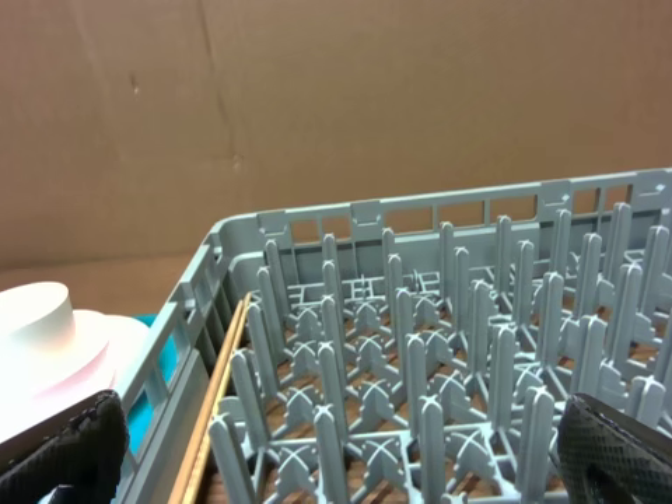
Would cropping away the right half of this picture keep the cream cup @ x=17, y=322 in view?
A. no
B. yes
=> B. yes
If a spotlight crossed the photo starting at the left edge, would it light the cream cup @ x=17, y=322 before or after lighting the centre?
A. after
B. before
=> B. before
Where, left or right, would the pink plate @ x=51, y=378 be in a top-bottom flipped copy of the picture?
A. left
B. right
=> A. left
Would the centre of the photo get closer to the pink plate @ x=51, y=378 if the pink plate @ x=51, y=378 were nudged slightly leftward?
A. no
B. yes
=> A. no
